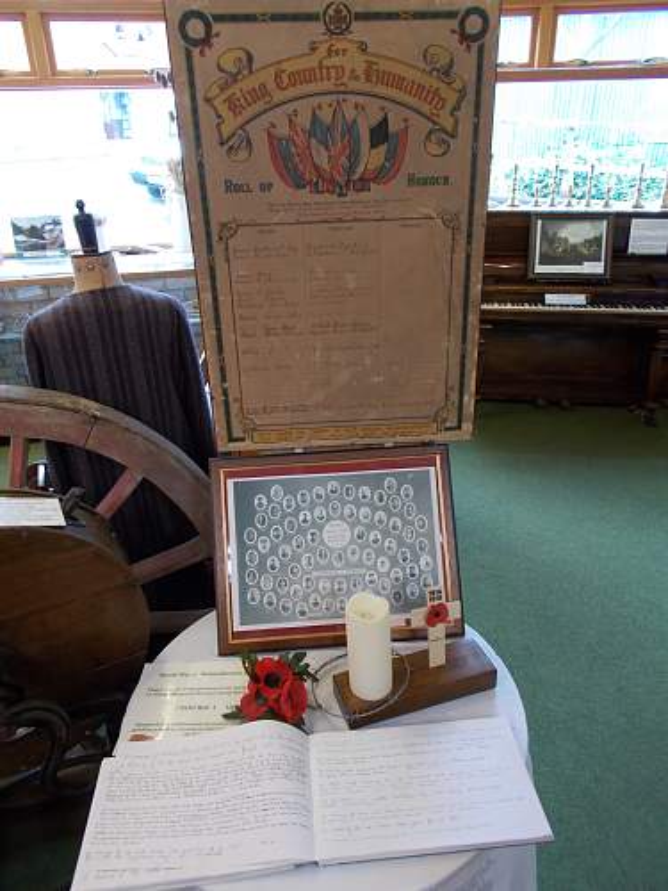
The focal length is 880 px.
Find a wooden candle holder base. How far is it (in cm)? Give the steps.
Location: (423, 683)
Edge pixels: (341, 708), (490, 662)
Span in the image = sqrt((490 - 341)**2 + (708 - 662)**2) = 156 px
Actual span ~ 20.2 cm
Depth = focal length * actual span / span in the image = 880 * 20.2 / 156 = 113.9 cm
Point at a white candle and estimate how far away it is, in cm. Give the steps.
Location: (369, 645)
Edge pixels: (366, 592), (371, 701)
Span in the image = sqrt((371 - 366)**2 + (701 - 592)**2) = 109 px
Actual span ~ 13.4 cm
Depth = focal length * actual span / span in the image = 880 * 13.4 / 109 = 108.2 cm
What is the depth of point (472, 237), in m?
1.143
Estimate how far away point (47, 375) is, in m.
1.514
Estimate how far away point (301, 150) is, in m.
1.087
